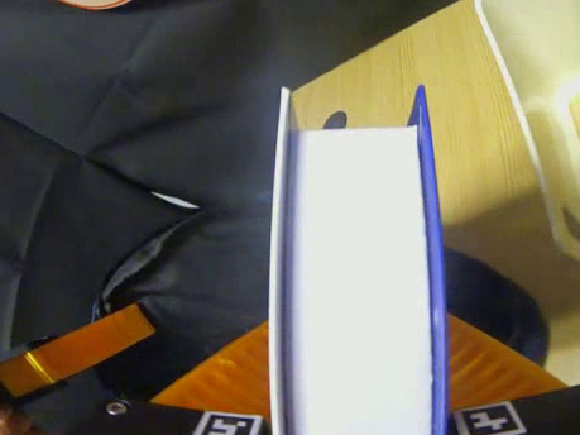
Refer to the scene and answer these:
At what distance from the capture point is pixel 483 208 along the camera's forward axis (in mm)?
407

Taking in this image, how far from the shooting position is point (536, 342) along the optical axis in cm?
30.5

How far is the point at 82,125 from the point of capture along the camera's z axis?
2.364 ft

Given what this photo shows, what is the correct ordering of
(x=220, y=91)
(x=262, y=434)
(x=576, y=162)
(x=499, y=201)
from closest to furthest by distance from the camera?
(x=262, y=434)
(x=576, y=162)
(x=499, y=201)
(x=220, y=91)

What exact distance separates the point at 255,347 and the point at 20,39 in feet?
2.29

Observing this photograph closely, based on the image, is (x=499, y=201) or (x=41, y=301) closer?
(x=499, y=201)

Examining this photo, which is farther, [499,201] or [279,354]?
[499,201]

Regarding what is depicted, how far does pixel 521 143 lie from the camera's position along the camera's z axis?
1.261ft

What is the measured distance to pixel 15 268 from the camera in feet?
2.34

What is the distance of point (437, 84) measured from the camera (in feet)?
1.64

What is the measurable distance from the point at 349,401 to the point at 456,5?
0.63 meters

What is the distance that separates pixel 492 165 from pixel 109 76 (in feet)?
2.06

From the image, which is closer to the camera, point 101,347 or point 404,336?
point 404,336

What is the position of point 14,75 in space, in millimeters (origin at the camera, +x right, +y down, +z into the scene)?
(-522, -254, 575)

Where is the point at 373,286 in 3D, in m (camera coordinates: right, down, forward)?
(0.020, 0.020, 0.097)

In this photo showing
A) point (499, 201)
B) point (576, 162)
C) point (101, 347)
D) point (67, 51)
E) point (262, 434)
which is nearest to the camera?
point (262, 434)

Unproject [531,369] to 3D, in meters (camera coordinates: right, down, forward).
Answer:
(0.059, 0.049, 0.085)

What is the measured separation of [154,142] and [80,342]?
2.106ft

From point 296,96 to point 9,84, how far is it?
58.4 centimetres

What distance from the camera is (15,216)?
2.280 ft

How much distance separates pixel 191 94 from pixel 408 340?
717mm

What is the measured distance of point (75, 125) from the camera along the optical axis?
2.344 feet

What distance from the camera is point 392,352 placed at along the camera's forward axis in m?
0.09
